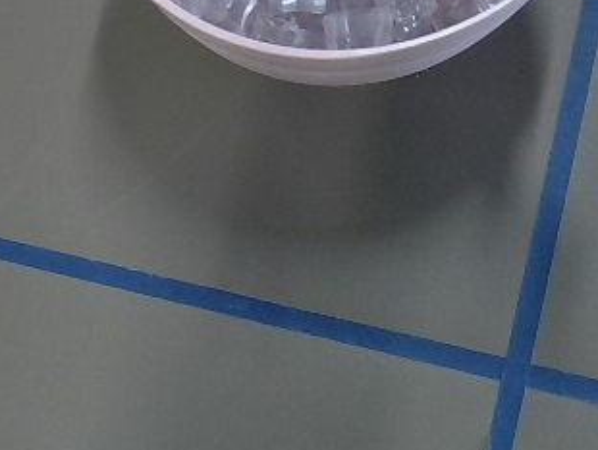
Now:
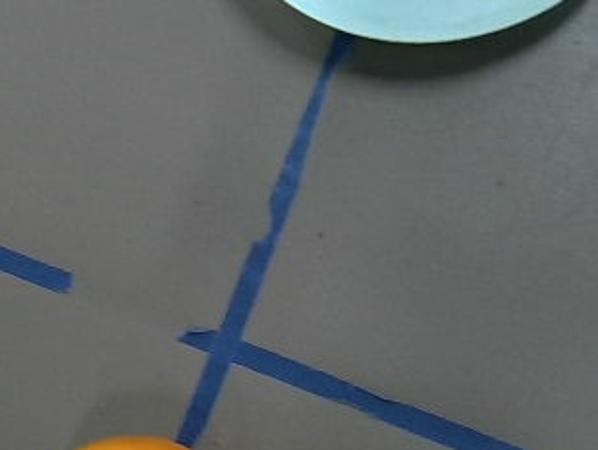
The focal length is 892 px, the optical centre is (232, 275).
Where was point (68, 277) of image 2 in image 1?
out of view
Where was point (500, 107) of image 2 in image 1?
out of view
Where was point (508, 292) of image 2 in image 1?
out of view
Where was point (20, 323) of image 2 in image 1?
out of view
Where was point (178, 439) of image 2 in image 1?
out of view
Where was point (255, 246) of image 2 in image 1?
out of view
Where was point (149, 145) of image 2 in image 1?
out of view
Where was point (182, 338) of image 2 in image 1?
out of view
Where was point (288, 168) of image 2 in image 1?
out of view
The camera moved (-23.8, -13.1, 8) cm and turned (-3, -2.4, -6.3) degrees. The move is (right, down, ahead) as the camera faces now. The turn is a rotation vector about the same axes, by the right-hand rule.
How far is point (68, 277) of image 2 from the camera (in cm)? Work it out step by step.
Same point in image 1: out of view, so can't triangulate
Estimated depth ≈ 38.2 cm
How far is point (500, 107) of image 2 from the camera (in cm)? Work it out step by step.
Same point in image 1: out of view, so can't triangulate
Estimated depth ≈ 36.5 cm
